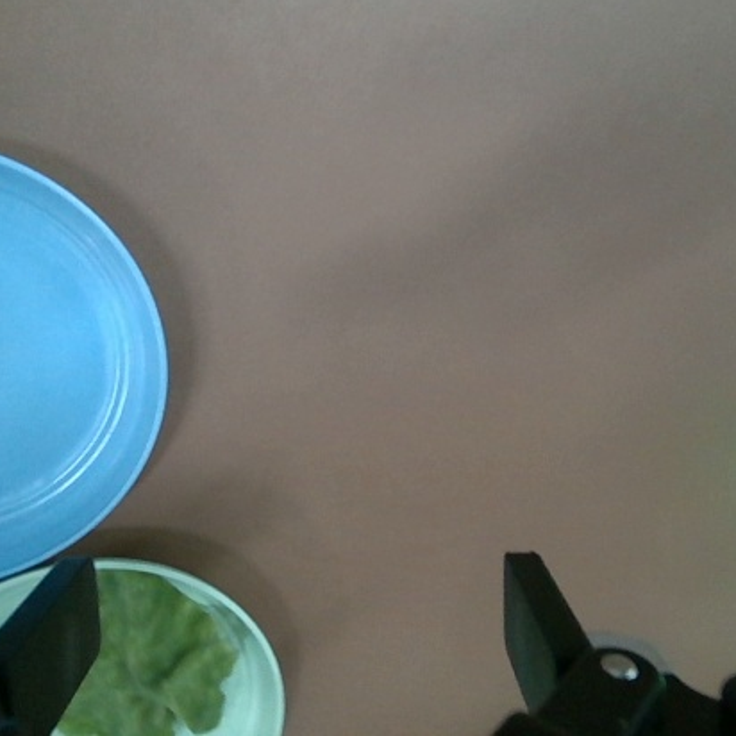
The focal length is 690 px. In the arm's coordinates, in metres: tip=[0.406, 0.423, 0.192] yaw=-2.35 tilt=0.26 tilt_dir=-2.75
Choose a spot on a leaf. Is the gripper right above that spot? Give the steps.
Leaf: pixel (161, 665)
Spot straight below the gripper: (230, 350)
Gap right in the image ~ -0.043 m
Gap up in the image ~ -0.151 m
Image right, in the arm's axes = (cos(yaw), sin(yaw)) = (cos(-2.35), sin(-2.35)) = (-0.703, -0.711)
Image up, in the arm's axes = (-sin(yaw), cos(yaw)) = (0.711, -0.703)
Move = gap right * image right + gap up * image up = -0.043 * (-0.703, -0.711) + (-0.151) * (0.711, -0.703) = (-0.077, 0.137) m
Target = tip + move = (0.406, 0.423) + (-0.077, 0.137) = (0.329, 0.560) m
Length of the move = sqrt((-0.077)**2 + 0.137**2) = 0.157 m
Lined up (within 0.02 m)? 0.157 >= 0.02, so no
